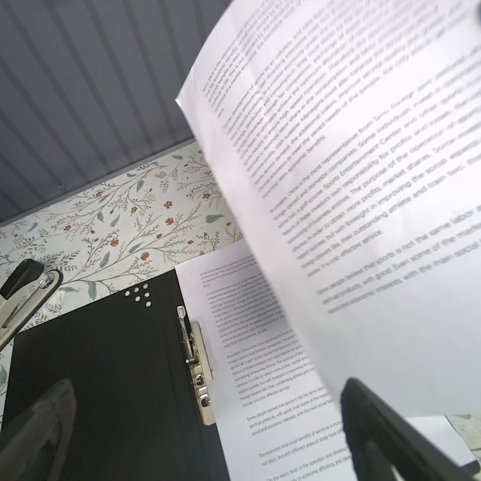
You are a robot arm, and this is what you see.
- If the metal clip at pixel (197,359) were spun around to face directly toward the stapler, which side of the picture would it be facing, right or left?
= left
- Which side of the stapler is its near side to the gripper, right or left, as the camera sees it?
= right
